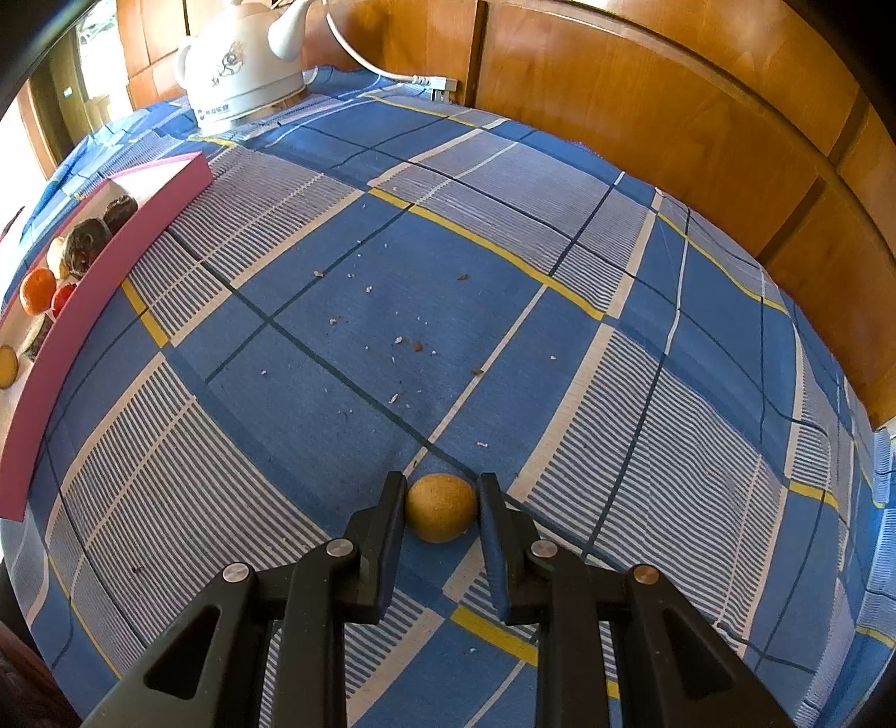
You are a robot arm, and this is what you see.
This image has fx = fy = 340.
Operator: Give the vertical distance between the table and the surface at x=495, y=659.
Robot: It's 0.0 cm up.
